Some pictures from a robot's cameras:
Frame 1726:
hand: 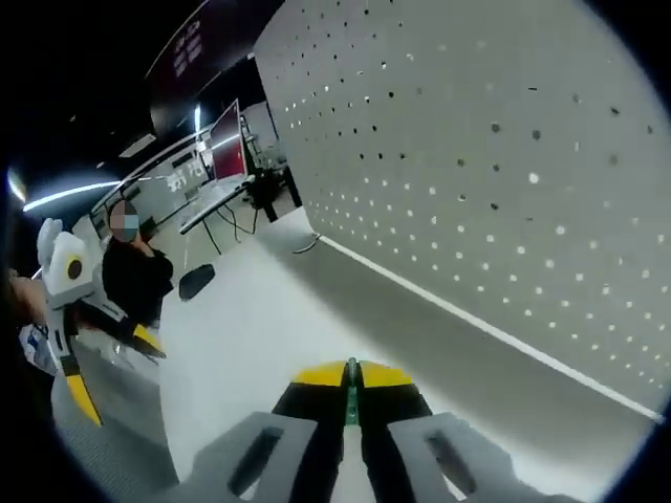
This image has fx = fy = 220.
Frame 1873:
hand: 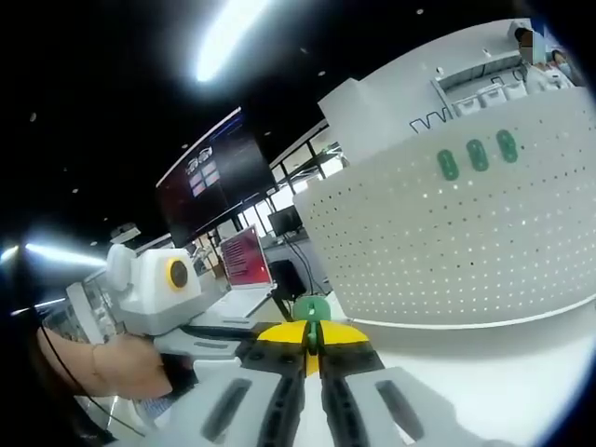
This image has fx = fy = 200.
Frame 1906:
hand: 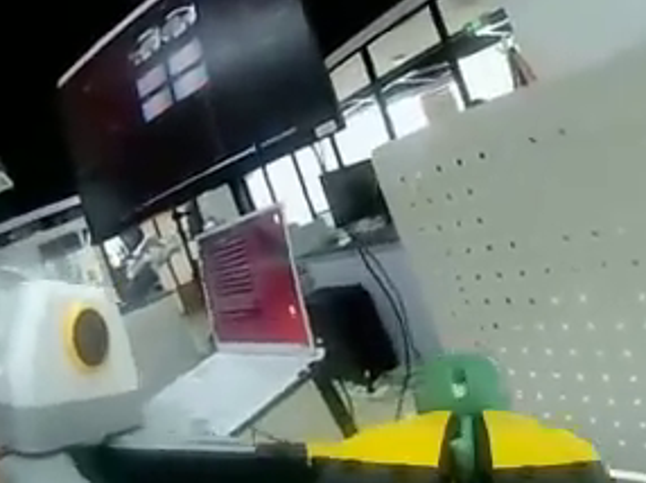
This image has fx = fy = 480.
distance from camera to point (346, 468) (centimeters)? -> 8.2 cm
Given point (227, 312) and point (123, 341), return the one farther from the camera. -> point (227, 312)
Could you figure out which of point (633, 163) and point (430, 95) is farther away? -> point (430, 95)
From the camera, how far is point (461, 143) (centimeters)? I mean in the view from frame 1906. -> 37.1 cm
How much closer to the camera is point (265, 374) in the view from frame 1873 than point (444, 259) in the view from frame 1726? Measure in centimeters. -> 13.9 cm
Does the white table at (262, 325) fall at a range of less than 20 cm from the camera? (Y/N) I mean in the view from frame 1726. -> N
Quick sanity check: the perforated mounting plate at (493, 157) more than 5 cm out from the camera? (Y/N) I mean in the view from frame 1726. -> Y
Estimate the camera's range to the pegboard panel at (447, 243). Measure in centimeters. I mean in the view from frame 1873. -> 26.0 cm
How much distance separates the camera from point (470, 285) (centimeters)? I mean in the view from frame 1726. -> 17.9 cm
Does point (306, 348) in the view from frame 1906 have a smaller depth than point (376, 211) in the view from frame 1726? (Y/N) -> N
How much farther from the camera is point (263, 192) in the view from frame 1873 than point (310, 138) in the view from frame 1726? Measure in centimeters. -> 36.8 cm
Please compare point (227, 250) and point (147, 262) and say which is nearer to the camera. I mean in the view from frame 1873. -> point (147, 262)
